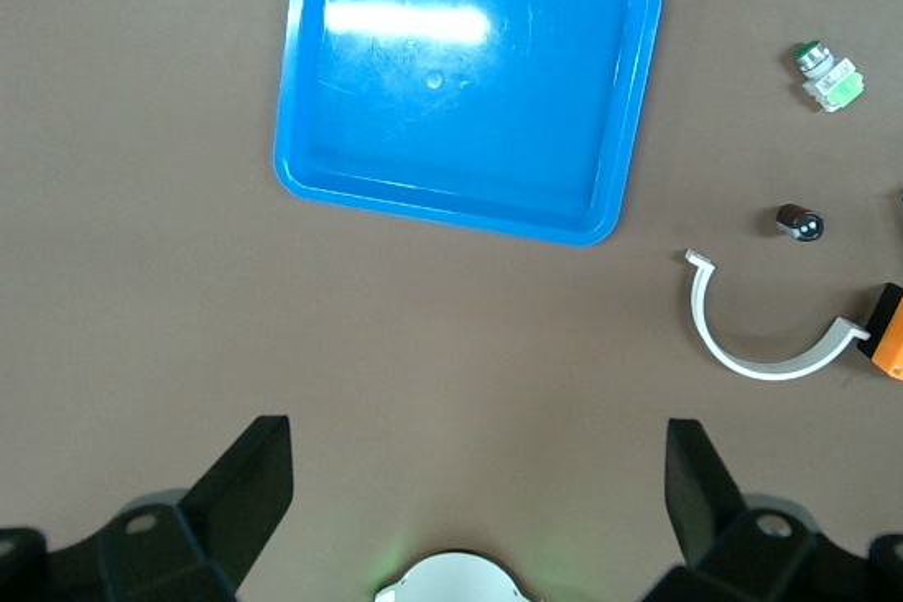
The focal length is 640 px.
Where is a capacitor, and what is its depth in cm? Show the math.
Position in the image: (800, 222)
Edges: (776, 214), (820, 231)
Apparent span = sqrt((820 - 776)^2 + (231 - 214)^2) = 47 px
Actual span ≈ 4.4 cm
Depth = focal length * actual span / apparent span = 640 * 4.4 / 47 = 59.9 cm
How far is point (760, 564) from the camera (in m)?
0.094
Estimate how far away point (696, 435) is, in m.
0.140
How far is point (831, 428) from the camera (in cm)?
66.2
